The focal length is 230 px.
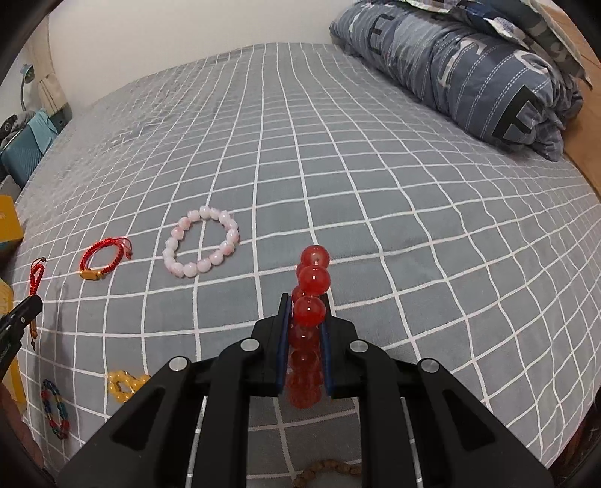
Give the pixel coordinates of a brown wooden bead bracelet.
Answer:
[327,467]

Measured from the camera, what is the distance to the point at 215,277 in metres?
0.17

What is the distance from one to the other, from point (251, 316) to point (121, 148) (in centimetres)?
49.7

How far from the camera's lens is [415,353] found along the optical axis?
0.435ft

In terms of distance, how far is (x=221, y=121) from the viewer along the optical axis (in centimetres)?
36.9

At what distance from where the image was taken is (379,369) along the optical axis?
0.06 metres

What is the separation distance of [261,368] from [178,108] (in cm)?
63.7

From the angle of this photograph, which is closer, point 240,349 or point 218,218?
point 240,349

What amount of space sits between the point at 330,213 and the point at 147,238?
0.18 metres

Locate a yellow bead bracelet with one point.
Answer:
[126, 385]

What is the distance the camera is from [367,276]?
0.553 feet

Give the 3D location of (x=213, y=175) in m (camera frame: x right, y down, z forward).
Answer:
(-0.110, -0.081, 0.248)

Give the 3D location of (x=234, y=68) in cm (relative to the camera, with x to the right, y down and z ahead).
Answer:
(-24.9, -61.1, 59.7)

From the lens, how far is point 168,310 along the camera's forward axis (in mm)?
150

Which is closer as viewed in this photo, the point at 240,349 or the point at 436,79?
the point at 240,349

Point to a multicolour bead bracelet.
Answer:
(55, 409)

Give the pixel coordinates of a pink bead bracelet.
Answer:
[203, 240]

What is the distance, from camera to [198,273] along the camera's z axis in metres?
0.17

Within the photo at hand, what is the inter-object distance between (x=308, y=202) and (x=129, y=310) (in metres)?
0.19

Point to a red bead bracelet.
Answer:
(314, 280)

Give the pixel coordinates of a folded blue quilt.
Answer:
[470, 64]

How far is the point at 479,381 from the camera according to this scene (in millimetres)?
112

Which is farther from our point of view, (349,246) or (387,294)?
(349,246)
